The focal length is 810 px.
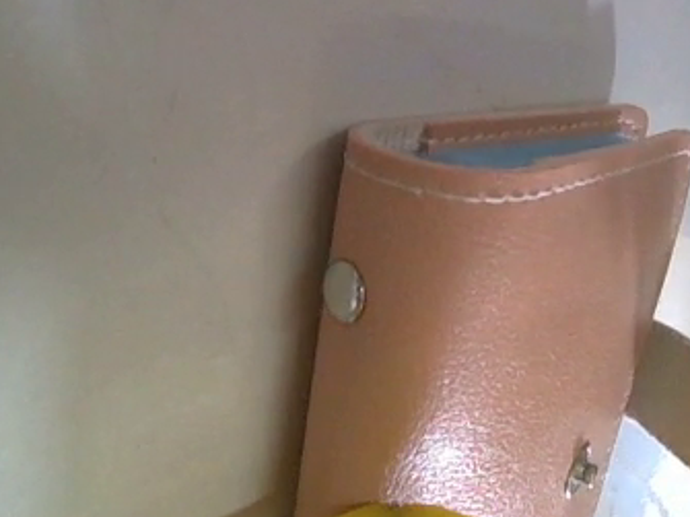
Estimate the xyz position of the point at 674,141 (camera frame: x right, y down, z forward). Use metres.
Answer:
(0.050, -0.018, 0.119)

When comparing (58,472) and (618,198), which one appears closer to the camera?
(58,472)

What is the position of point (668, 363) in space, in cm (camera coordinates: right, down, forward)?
(5.6, 1.8, 13.8)

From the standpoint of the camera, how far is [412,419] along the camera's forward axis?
0.089 metres

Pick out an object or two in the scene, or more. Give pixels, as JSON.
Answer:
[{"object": "blue card", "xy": [526, 151]}]

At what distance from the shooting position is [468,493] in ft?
0.335

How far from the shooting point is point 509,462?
0.108 m

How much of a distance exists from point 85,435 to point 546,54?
79 mm

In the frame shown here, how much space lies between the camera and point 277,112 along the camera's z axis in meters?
0.080

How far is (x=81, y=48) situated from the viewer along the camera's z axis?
0.063m

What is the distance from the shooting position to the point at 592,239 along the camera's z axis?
10.5cm

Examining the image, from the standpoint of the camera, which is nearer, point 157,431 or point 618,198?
point 157,431

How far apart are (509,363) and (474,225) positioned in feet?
0.076

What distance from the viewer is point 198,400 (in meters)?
0.086

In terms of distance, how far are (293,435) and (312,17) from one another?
0.050m

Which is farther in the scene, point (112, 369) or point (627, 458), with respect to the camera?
point (627, 458)

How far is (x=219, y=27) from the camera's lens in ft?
0.236

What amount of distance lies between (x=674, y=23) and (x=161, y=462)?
0.117 m
